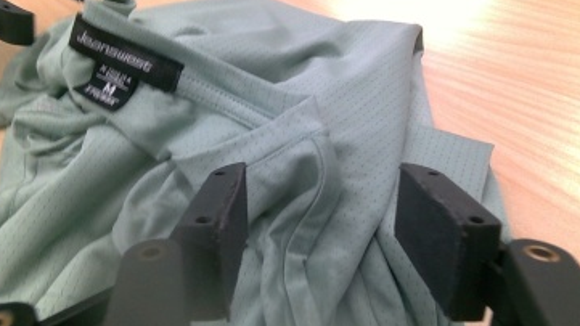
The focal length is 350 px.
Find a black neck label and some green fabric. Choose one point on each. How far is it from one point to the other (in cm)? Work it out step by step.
Black neck label: at (111, 50), depth ≈ 17.9 cm
Green fabric: at (298, 100), depth ≈ 16.5 cm
Offset in the image plane ≈ 10.0 cm
Depth offset = 17.9 − 16.5 = 1.4 cm
Total distance = √(offset in the image plane² + depth offset²) = √(10.0² + 1.4²) = 10.1 cm
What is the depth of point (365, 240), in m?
0.115
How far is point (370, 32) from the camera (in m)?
0.212
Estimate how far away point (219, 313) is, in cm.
7.1
